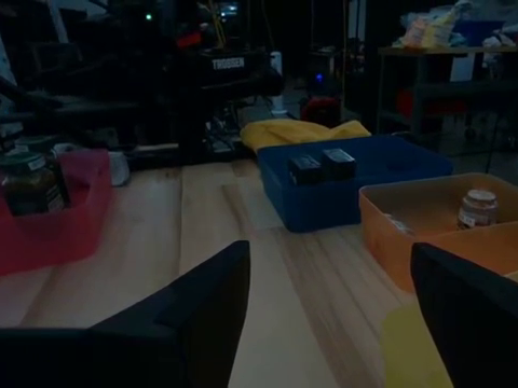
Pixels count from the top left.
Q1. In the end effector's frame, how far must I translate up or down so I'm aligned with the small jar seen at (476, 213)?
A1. down by 106 mm

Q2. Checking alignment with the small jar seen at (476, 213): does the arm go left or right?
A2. right

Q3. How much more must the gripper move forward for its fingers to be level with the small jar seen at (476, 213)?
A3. approximately 278 mm

